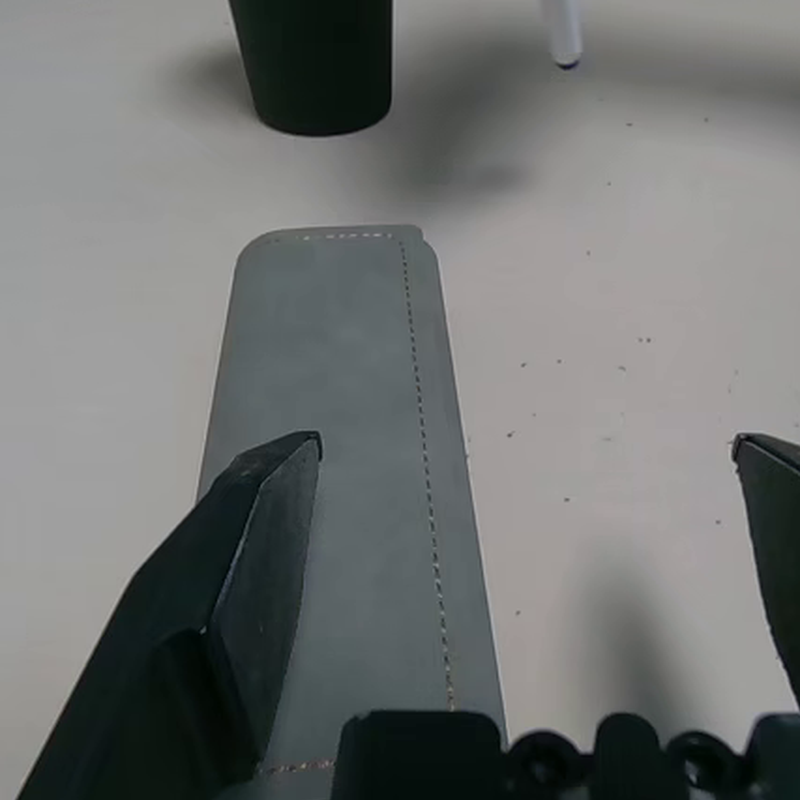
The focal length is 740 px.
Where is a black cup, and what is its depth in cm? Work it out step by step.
Position in the image: (321, 47)
Endpoints: (240, 49), (390, 49)
Apparent span = 390 − 240 = 150 px
True span ≈ 5.9 cm
Depth = focal length × true span ÷ apparent span = 740 × 5.9 ÷ 150 = 29.1 cm
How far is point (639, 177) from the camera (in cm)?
29.3
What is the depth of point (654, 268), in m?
0.249
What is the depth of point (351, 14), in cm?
27.8
